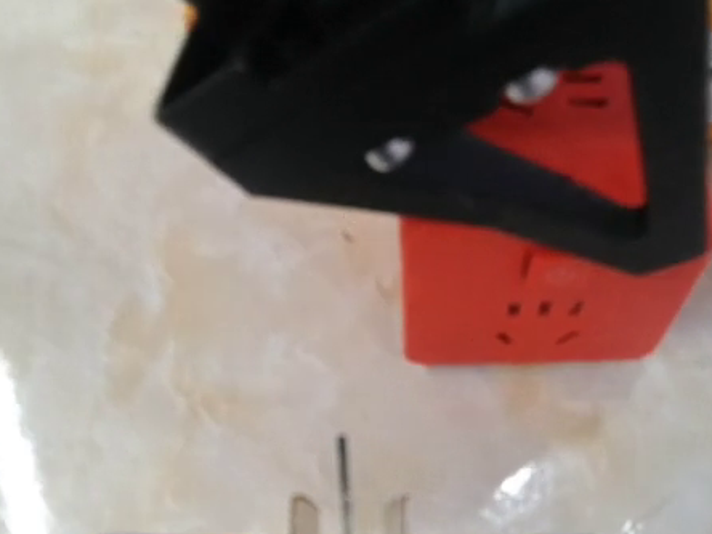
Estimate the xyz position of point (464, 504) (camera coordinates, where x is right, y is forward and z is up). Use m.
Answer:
(0.025, 0.180, -0.054)

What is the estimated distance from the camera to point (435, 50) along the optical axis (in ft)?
0.276

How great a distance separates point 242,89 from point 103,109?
0.157m

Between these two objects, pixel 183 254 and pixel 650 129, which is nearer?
pixel 650 129

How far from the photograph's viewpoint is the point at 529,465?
182mm

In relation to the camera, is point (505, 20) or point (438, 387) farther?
point (438, 387)

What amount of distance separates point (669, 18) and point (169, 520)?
0.153 metres

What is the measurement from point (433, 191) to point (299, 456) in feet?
0.309

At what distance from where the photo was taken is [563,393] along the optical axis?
0.621ft

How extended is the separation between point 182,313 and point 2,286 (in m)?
0.053

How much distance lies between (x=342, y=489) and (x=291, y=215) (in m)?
0.074

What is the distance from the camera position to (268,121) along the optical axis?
0.315 ft

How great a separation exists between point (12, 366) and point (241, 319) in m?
0.062

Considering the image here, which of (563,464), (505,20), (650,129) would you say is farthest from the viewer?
(563,464)

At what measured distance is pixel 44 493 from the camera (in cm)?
18.6

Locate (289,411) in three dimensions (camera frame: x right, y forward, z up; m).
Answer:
(-0.016, 0.192, -0.034)

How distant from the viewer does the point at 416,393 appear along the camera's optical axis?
0.629 feet

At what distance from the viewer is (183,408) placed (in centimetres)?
19.4

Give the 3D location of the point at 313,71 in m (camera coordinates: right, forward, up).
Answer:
(-0.005, 0.089, 0.022)

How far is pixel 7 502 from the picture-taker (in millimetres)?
186

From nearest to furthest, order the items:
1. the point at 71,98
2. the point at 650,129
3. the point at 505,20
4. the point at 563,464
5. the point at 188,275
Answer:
the point at 505,20 < the point at 650,129 < the point at 563,464 < the point at 188,275 < the point at 71,98

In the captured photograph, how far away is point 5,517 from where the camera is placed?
0.184 meters

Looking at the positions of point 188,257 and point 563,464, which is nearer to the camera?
point 563,464
